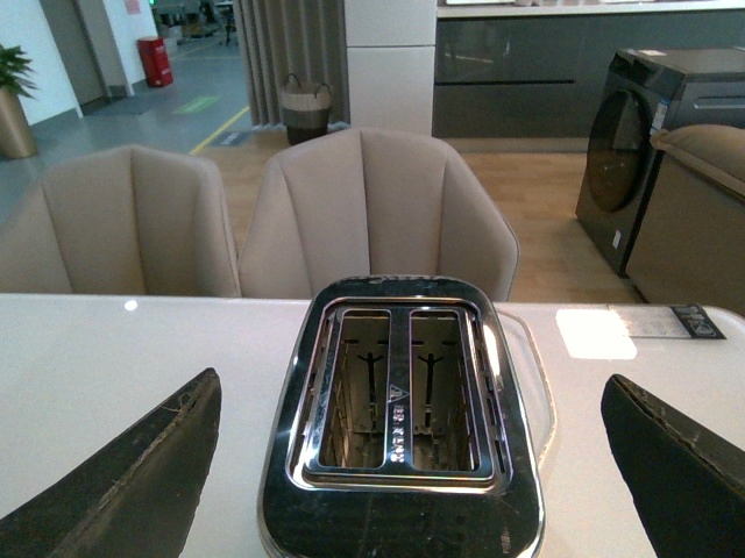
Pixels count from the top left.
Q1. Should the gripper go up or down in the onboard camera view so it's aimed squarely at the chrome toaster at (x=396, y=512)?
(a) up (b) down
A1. b

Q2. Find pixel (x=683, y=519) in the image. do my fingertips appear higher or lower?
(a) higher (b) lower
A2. a

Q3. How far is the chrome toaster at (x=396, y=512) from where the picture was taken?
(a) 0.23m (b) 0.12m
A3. a

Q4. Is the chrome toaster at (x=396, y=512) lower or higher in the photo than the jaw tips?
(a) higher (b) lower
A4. b

